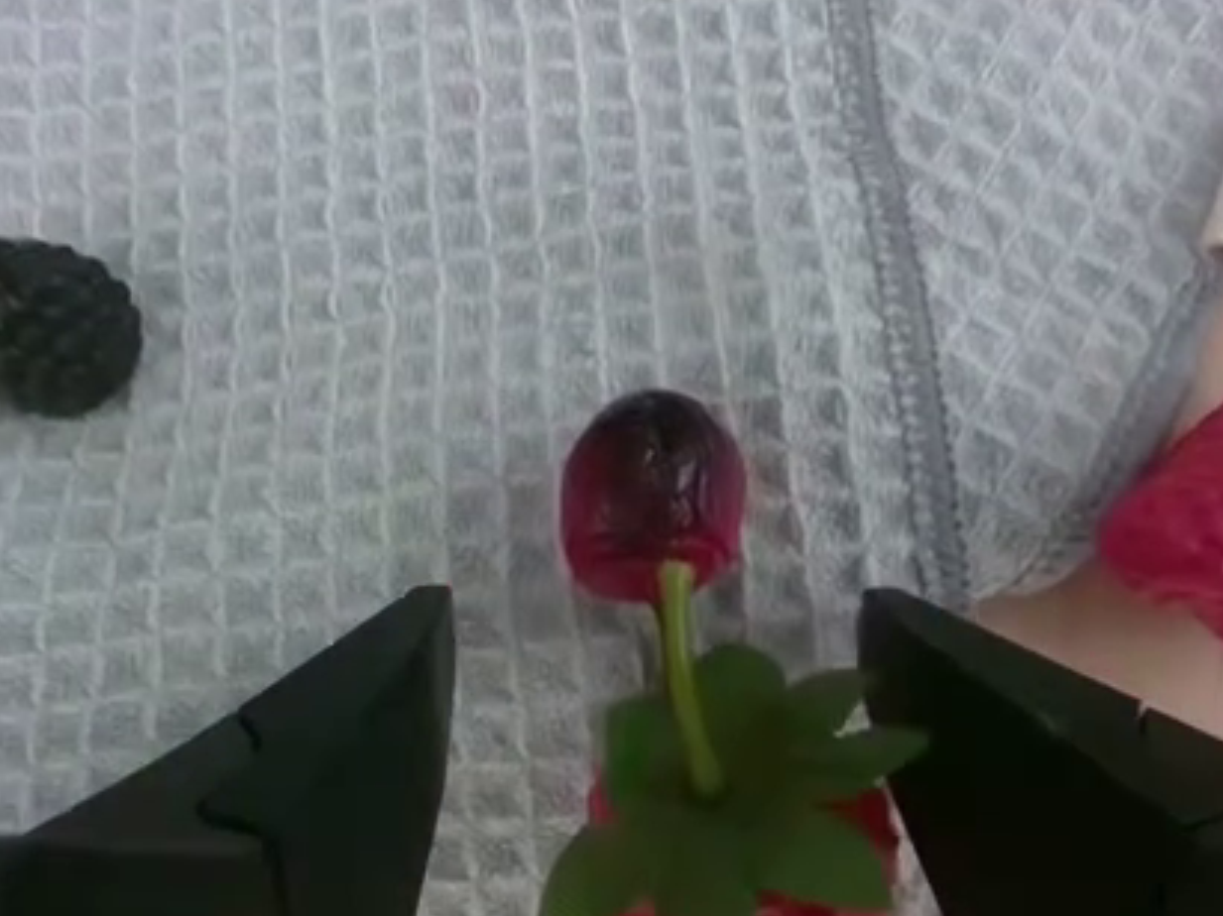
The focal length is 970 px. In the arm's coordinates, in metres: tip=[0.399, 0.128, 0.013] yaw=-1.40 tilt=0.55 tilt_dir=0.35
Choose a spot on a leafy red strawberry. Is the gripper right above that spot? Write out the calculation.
Leafy red strawberry: pixel (703, 899)
Going straight down, the gripper lands at: (684, 628)
Offset right in the image ≈ 0.002 m
Offset up in the image ≈ -0.025 m
Image right, in the arm's axes = (cos(yaw), sin(yaw)) = (cos(-1.40), sin(-1.40)) = (0.170, -0.985)
Image up, in the arm's axes = (-sin(yaw), cos(yaw)) = (0.985, 0.170)
Move = offset right * image right + offset up * image up = 0.002 * (0.170, -0.985) + (-0.025) * (0.985, 0.170) = (-0.024, -0.006) m
Target = tip + move = (0.399, 0.128) + (-0.024, -0.006) = (0.375, 0.122) m
Length of the move = sqrt((-0.024)^2 + (-0.006)^2) = 0.025 m
Lined up (within 0.02 m)? 0.025 >= 0.02, so no
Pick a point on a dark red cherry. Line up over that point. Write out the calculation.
Dark red cherry: pixel (656, 489)
Going straight down, the gripper lands at: (684, 628)
Offset right in the image ≈ -0.003 m
Offset up in the image ≈ 0.014 m
Image right, in the arm's axes = (cos(yaw), sin(yaw)) = (cos(-1.40), sin(-1.40)) = (0.170, -0.985)
Image up, in the arm's axes = (-sin(yaw), cos(yaw)) = (0.985, 0.170)
Move = offset right * image right + offset up * image up = -0.003 * (0.170, -0.985) + 0.014 * (0.985, 0.170) = (0.013, 0.005) m
Target = tip + move = (0.399, 0.128) + (0.013, 0.005) = (0.412, 0.133) m
Length of the move = sqrt(0.013^2 + 0.005^2) = 0.014 m
Lined up before the move (within 0.02 m)? 0.014 < 0.02, so yes
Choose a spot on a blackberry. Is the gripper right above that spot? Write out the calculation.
Blackberry: pixel (34, 325)
Going straight down, the gripper lands at: (684, 628)
Offset right in the image ≈ -0.078 m
Offset up in the image ≈ 0.036 m
Image right, in the arm's axes = (cos(yaw), sin(yaw)) = (cos(-1.40), sin(-1.40)) = (0.170, -0.985)
Image up, in the arm's axes = (-sin(yaw), cos(yaw)) = (0.985, 0.170)
Move = offset right * image right + offset up * image up = -0.078 * (0.170, -0.985) + 0.036 * (0.985, 0.170) = (0.022, 0.083) m
Target = tip + move = (0.399, 0.128) + (0.022, 0.083) = (0.421, 0.211) m
Length of the move = sqrt(0.022^2 + 0.083^2) = 0.086 m
Lined up (within 0.02 m)? 0.086 >= 0.02, so no
